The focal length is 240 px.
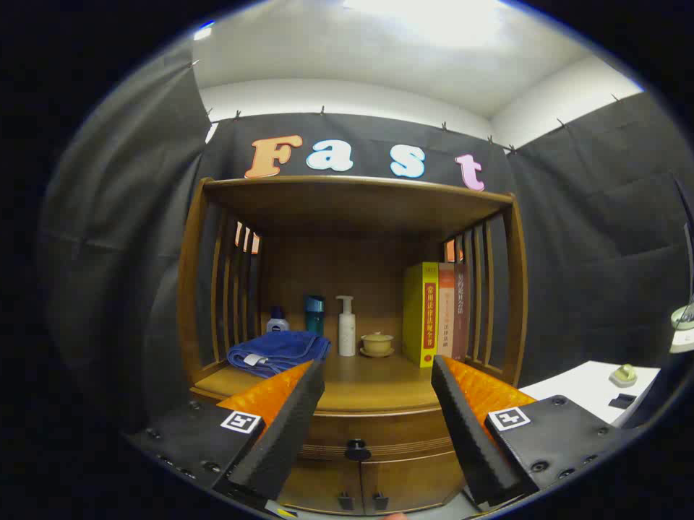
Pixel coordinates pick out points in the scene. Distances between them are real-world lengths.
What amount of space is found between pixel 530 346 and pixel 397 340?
3.675 ft

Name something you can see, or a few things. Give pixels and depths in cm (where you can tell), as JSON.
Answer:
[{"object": "folded blue towel", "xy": [278, 352], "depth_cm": 48.2}, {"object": "drawer", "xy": [372, 433], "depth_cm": 29.7}, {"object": "small white-and-blue bottle", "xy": [277, 320], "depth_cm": 69.5}, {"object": "small yellow lidded cup", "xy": [376, 343], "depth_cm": 63.6}, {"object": "white pump bottle", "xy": [346, 326], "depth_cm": 69.8}, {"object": "white table", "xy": [590, 393]}]

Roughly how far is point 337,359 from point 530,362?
134.2 centimetres

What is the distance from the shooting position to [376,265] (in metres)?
0.796

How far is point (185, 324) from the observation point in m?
0.345

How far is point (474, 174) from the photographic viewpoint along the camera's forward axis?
1508 mm

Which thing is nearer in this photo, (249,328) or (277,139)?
(249,328)

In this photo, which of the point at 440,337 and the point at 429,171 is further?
the point at 429,171

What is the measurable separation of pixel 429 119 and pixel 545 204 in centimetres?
146.2

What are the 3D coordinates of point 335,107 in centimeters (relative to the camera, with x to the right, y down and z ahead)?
(-16.7, -162.7, 177.5)

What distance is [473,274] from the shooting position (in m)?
0.534

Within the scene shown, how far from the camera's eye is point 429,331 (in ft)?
1.738

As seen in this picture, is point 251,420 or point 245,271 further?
point 245,271

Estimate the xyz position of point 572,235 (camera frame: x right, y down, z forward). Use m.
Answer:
(1.422, -0.212, 0.993)

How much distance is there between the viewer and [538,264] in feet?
3.998

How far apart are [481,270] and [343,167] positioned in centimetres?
117.7

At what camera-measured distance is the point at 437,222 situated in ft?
1.890

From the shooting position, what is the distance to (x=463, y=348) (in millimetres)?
508
